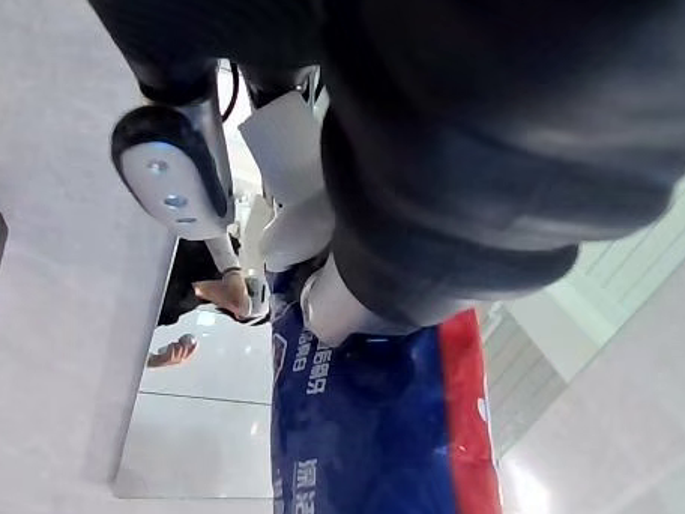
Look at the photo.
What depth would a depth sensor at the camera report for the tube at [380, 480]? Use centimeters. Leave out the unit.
9
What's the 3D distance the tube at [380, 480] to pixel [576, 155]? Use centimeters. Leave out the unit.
7
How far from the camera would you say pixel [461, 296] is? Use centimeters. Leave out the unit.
8
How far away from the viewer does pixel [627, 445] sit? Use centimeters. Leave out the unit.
86
